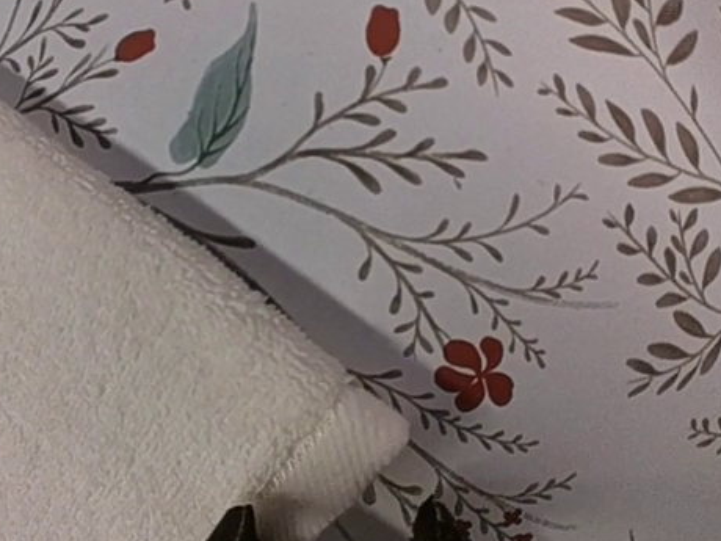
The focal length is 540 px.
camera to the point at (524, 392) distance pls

around 9.3 centimetres

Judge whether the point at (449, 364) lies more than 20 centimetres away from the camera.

no

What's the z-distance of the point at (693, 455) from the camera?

around 9.0 centimetres

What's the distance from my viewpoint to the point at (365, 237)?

around 9.4 centimetres

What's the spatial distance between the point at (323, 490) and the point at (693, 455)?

around 7.4 centimetres

